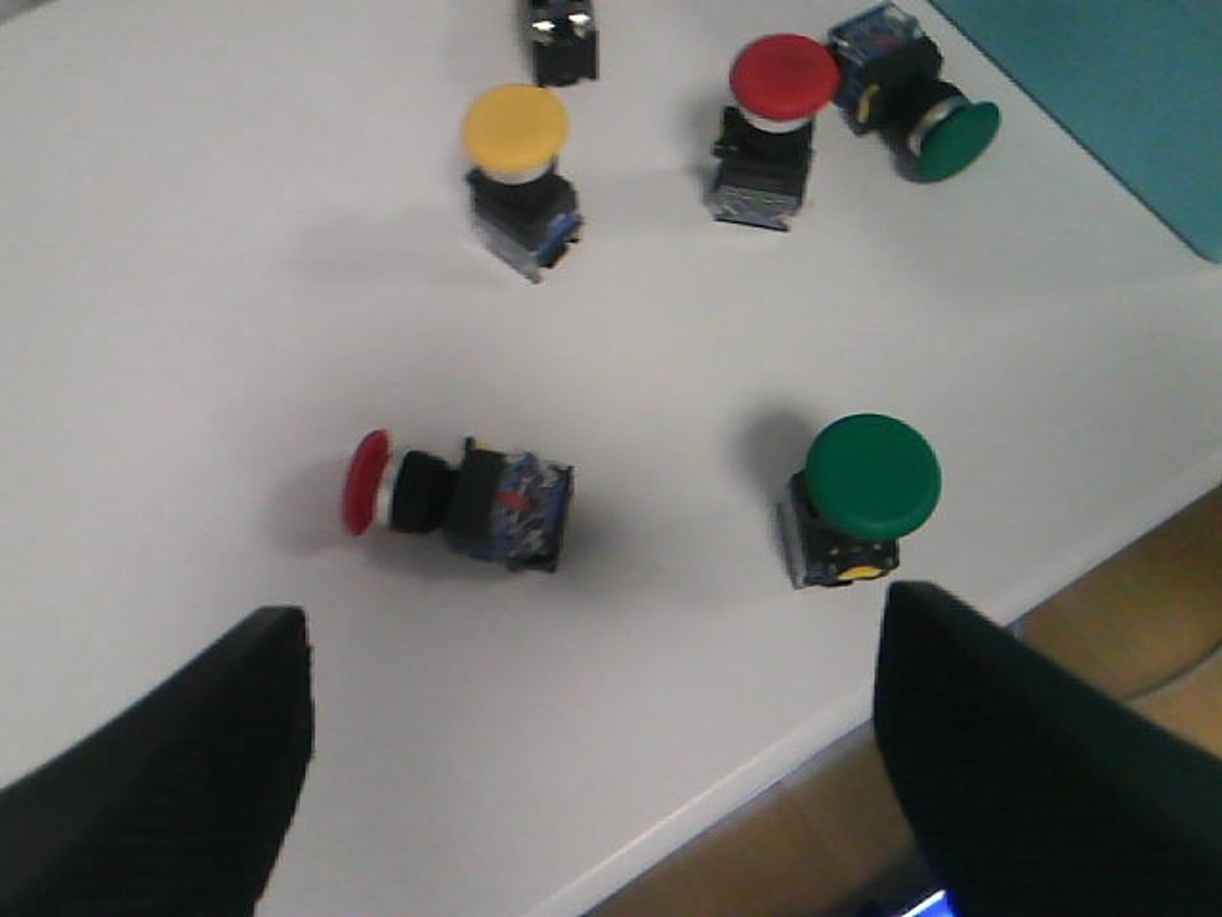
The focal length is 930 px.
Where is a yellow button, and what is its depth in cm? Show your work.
Location: (516, 128)
Edge pixels: (463, 128), (566, 128)
Apparent size = 566 − 463 = 103 px
Physical size ≈ 3.6 cm
Distance = focal length × physical size ÷ apparent size = 930 × 3.6 ÷ 103 = 32.5 cm
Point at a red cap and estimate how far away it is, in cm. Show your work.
Location: (783, 77)
Edge pixels: (730, 78), (839, 78)
Apparent size = 839 − 730 = 109 px
Physical size ≈ 3.8 cm
Distance = focal length × physical size ÷ apparent size = 930 × 3.8 ÷ 109 = 32.4 cm
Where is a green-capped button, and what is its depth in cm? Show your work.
Location: (871, 469)
Edge pixels: (825, 429), (921, 525)
Apparent size = √((921 − 825)² + (525 − 429)²) = 136 px
Physical size ≈ 3.8 cm
Distance = focal length × physical size ÷ apparent size = 930 × 3.8 ÷ 136 = 26.0 cm
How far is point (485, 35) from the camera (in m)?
0.45
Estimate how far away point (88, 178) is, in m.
0.42
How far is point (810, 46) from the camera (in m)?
0.34
